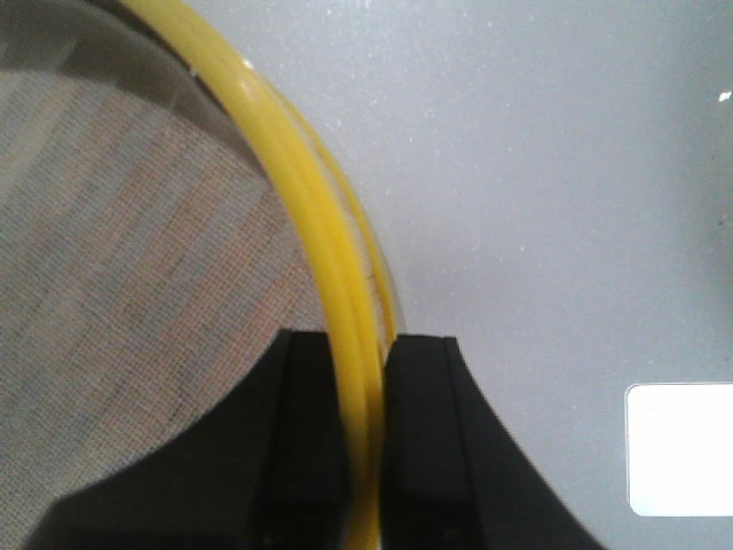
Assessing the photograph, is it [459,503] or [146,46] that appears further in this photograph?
[146,46]

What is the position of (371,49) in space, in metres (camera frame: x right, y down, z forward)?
(0.001, -0.062, 0.174)

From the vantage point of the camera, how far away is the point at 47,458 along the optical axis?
164 millimetres

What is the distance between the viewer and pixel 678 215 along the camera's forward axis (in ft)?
0.541

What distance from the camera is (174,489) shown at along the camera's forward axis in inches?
2.65

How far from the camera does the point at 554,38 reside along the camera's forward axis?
168mm

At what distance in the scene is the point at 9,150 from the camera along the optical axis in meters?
0.164

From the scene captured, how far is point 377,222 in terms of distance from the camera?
17.5 centimetres

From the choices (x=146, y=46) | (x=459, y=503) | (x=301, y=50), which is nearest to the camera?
(x=459, y=503)

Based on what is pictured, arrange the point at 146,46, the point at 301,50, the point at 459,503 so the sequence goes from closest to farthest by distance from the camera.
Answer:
the point at 459,503, the point at 146,46, the point at 301,50

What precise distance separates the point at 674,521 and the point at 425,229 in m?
0.113

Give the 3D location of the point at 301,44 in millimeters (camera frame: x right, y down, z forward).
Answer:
(-21, -64, 176)

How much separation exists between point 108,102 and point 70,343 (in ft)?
0.230

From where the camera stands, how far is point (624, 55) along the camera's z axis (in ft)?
0.543

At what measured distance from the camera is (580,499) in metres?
0.170

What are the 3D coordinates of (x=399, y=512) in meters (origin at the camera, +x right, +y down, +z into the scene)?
(0.004, 0.034, 0.073)

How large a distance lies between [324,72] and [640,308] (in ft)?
0.390

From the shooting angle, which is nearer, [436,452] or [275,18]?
[436,452]

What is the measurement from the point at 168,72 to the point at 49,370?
0.304ft

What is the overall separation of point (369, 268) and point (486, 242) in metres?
0.037

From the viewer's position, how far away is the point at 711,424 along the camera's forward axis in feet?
0.541

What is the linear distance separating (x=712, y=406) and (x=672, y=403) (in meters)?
0.011

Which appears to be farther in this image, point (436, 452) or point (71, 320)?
point (71, 320)
